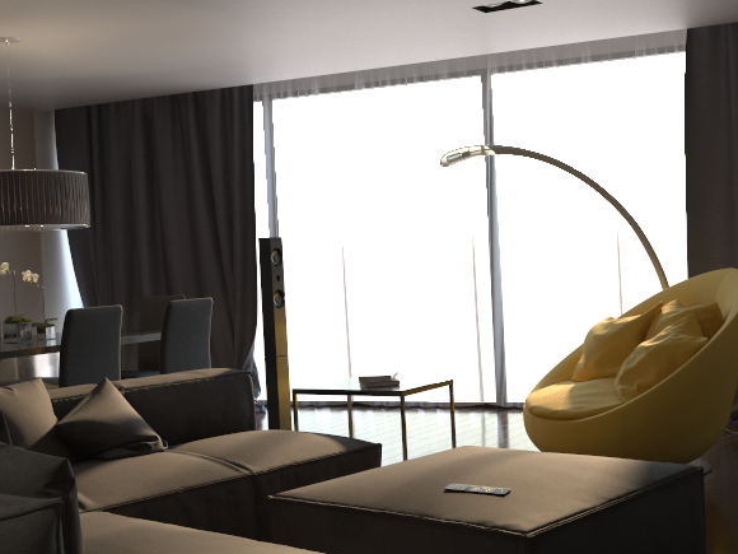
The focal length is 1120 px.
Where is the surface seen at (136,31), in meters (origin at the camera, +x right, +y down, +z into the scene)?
(-1.31, -1.40, 6.50)

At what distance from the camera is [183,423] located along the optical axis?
4.82m

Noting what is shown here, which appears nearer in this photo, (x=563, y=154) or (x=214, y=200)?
(x=563, y=154)

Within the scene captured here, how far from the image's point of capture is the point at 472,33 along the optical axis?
6.88 metres

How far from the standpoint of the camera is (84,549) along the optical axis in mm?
2731

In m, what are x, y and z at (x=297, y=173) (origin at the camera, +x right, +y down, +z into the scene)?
(-0.56, -0.81, 8.93)

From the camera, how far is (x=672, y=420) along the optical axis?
4.94m

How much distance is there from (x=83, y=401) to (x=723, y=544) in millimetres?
2506

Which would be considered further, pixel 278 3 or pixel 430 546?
pixel 278 3

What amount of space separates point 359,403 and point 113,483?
4.93 meters

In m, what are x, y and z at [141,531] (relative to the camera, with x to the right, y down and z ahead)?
(-0.62, 0.70, 3.13)

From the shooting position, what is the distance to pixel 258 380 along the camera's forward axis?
9061 millimetres

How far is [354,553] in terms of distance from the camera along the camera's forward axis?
3.40 m

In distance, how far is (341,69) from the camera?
8.01 m

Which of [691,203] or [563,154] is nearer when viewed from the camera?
[691,203]

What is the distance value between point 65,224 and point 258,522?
9.55 ft

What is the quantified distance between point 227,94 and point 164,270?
60.7 inches

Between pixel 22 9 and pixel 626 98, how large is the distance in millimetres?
3961

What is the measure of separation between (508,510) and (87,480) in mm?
1512

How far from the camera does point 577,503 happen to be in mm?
3248

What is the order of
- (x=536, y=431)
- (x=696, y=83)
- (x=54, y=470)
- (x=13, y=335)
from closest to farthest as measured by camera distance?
1. (x=54, y=470)
2. (x=536, y=431)
3. (x=13, y=335)
4. (x=696, y=83)

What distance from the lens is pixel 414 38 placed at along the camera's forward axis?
699cm

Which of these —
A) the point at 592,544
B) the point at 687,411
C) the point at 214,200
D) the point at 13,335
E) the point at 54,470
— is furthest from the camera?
the point at 214,200
